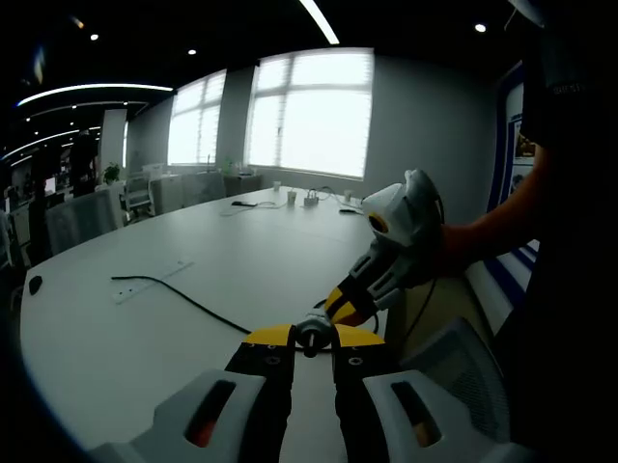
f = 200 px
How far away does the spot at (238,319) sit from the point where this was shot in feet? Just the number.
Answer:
1.3
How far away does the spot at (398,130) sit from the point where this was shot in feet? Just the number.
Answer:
6.6
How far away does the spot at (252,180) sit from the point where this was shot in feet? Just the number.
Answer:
8.8
